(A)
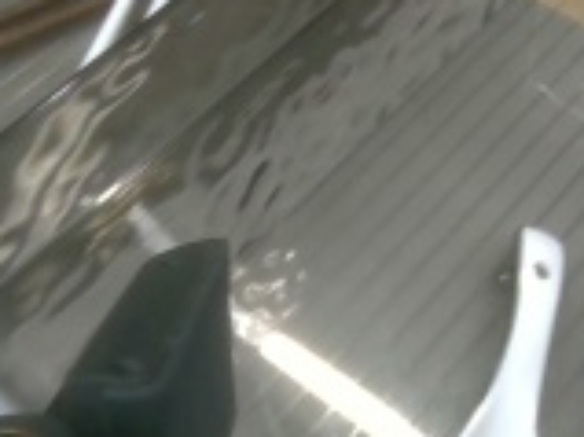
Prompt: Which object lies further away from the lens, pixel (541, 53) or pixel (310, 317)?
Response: Pixel (541, 53).

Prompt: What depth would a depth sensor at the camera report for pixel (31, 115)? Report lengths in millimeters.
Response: 219 millimetres.

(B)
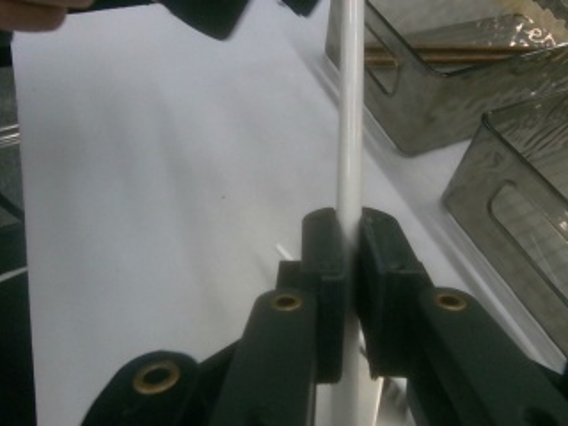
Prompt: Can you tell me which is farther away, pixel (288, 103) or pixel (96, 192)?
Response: Pixel (288, 103).

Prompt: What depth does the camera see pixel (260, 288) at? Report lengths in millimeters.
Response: 232 millimetres.

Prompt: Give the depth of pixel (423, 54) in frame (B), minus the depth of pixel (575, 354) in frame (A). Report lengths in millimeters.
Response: 118 millimetres.

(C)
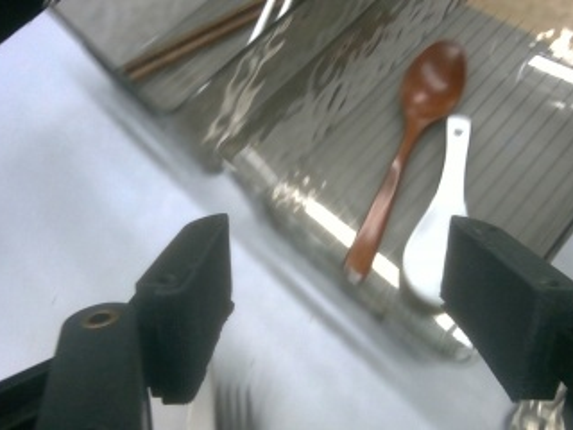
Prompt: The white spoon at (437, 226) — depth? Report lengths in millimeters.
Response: 227 millimetres.

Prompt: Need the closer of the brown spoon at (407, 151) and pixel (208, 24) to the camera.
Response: The brown spoon at (407, 151).

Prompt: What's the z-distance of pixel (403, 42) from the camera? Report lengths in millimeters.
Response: 290 millimetres.

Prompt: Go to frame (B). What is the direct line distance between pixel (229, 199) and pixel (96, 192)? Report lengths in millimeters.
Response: 91 millimetres.

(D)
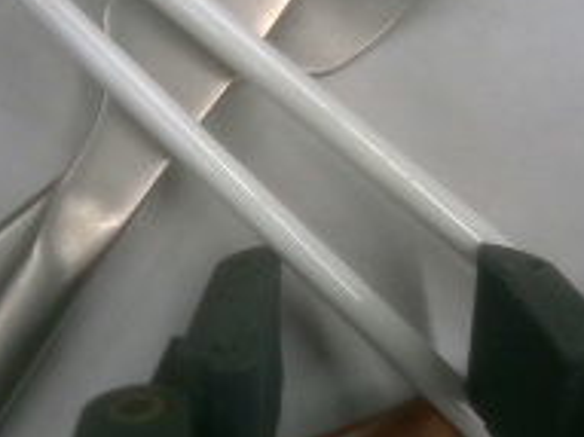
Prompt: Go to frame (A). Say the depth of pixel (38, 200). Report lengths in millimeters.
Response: 239 millimetres.

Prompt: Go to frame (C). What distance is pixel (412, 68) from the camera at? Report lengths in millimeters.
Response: 265 millimetres.

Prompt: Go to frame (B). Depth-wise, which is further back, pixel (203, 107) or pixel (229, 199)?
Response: Pixel (203, 107).

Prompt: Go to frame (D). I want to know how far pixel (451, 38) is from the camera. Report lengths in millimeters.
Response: 127 millimetres.

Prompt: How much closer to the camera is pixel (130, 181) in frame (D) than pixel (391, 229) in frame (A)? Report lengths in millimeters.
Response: 178 millimetres.

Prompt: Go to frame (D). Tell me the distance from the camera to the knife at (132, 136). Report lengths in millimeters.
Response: 97 millimetres.

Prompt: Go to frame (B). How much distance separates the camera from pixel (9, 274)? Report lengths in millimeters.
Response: 316 millimetres.

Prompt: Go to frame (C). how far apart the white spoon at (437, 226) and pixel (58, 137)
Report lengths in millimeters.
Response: 307 millimetres.

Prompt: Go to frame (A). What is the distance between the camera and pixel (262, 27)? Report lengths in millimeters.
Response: 268 millimetres.

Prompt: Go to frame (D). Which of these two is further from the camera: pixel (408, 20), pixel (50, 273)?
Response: Pixel (408, 20).

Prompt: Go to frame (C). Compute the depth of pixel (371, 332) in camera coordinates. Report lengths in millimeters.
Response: 227 millimetres.

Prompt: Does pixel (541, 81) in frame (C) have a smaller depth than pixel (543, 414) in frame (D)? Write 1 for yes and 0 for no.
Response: 0

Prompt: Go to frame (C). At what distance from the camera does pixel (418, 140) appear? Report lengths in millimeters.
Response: 266 millimetres.

